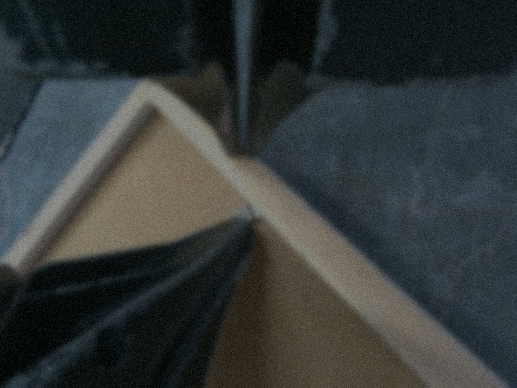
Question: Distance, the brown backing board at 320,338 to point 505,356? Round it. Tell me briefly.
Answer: The distance separating the brown backing board at 320,338 and point 505,356 is roughly 0.06 m.

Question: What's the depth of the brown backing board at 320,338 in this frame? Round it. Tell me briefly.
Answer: From the viewpoint of this photo, the brown backing board at 320,338 is 0.12 m away.

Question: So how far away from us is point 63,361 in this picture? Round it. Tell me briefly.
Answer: The distance between the lens and point 63,361 is 0.06 m.

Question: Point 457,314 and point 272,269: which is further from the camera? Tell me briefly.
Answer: Of point 457,314 and point 272,269, the camera is farther from point 272,269.

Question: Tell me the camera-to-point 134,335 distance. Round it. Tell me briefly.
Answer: The estimated depth of point 134,335 from the camera is 0.08 m.

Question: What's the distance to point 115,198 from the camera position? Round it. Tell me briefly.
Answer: Relative to the camera, point 115,198 sits at a depth of 0.19 m.

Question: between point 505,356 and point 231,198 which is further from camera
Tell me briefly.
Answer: Comparing how far point 505,356 and point 231,198 are from the camera, the farther is point 231,198.

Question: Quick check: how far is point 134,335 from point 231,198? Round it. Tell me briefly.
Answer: distance from point 134,335 to point 231,198 is roughly 0.09 m

